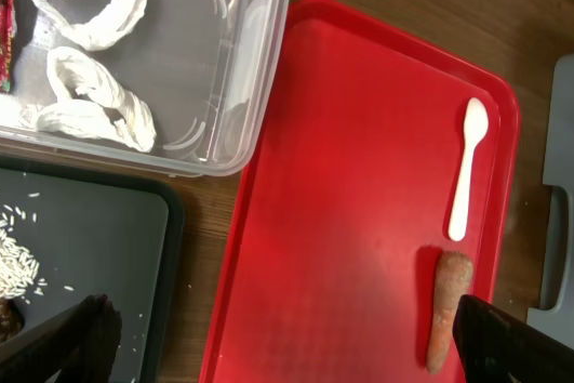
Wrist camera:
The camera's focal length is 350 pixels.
Question: find the forward offset of the red tray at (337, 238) from the fingertips along the gripper's pointing direction
(Unit: centimeters)
Answer: 20.6

Question: Operator question: is the red tray on the right of the gripper? True or false?
Answer: true

Question: If the end effector travels 14 cm straight along where it's pointed, does it stop short of the tapered orange carrot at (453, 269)? True or false?
Answer: true

Question: What's the left-right separation from the fingertips to the tapered orange carrot in centimeters? Count right as positive.
Answer: +16.6

